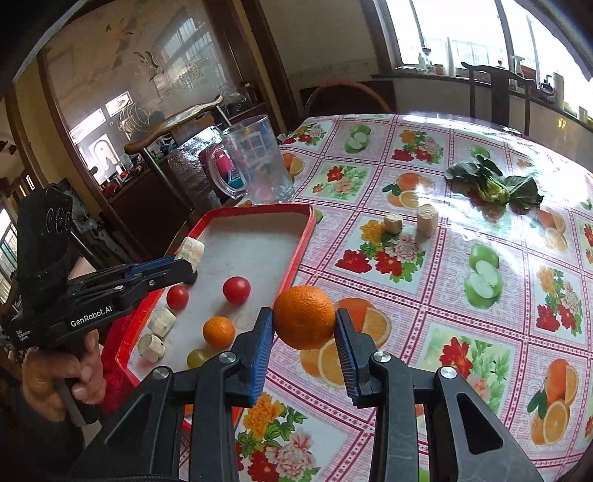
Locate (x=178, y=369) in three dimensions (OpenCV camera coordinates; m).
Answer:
(-0.144, 0.133, 0.213)

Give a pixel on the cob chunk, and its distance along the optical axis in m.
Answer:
(190, 249), 0.180 m

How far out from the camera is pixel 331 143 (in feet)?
1.407

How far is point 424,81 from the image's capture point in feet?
3.179

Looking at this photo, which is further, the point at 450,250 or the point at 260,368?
the point at 450,250

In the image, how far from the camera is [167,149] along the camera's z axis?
0.985 m

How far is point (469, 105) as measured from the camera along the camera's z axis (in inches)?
33.46

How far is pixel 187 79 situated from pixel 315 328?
164.2 centimetres

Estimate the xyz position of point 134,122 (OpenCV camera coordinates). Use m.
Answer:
(-1.037, -0.814, 0.938)

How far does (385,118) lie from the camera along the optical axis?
0.400m

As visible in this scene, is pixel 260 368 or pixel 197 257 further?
pixel 197 257

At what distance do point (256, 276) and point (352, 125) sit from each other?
1.236 ft

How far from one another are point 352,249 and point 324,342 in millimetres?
172

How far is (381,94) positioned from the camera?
1.229 m

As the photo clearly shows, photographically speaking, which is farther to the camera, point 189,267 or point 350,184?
point 350,184

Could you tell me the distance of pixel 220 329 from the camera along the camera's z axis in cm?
21.0

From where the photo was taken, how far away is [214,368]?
0.229ft

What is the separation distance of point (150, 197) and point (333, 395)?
4.017 feet
